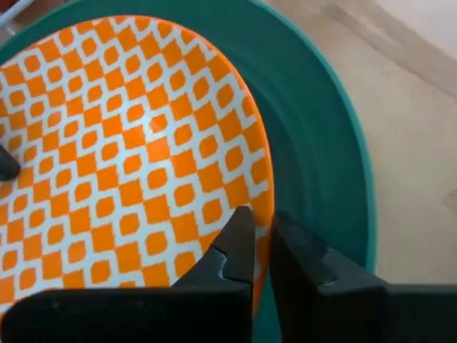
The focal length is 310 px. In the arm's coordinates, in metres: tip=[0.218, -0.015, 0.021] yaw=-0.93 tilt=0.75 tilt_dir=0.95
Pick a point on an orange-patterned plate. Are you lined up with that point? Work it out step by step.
Orange-patterned plate: at (117, 108)
Going straight down, the gripper lands at: (287, 234)
Gap right in the image ≈ -0.083 m
Gap up in the image ≈ 0.066 m
Image right, in the arm's axes = (cos(yaw), sin(yaw)) = (cos(-0.93), sin(-0.93)) = (0.598, -0.802)
Image up, in the arm's axes = (-sin(yaw), cos(yaw)) = (0.802, 0.598)
Move = gap right × image right + gap up × image up = -0.083 × (0.598, -0.802) + 0.066 × (0.802, 0.598) = (0.003, 0.106) m
Target = tip + move = (0.218, -0.015) + (0.003, 0.106) = (0.221, 0.091) m
Length of the move = √(0.003² + 0.106²) = 0.106 m
Lined up (within 0.02 m)? 0.106 ≥ 0.02, so no
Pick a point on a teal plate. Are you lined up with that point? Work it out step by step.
Teal plate: at (259, 42)
Going straight down, the gripper lands at: (287, 234)
Gap right in the image ≈ -0.006 m
Gap up in the image ≈ 0.089 m
Image right, in the arm's axes = (cos(yaw), sin(yaw)) = (cos(-0.93), sin(-0.93)) = (0.598, -0.802)
Image up, in the arm's axes = (-sin(yaw), cos(yaw)) = (0.802, 0.598)
Move = gap right × image right + gap up × image up = -0.006 × (0.598, -0.802) + 0.089 × (0.802, 0.598) = (0.068, 0.058) m
Target = tip + move = (0.218, -0.015) + (0.068, 0.058) = (0.286, 0.043) m
Length of the move = √(0.068² + 0.058²) = 0.089 m
Lined up (within 0.02 m)? 0.089 ≥ 0.02, so no
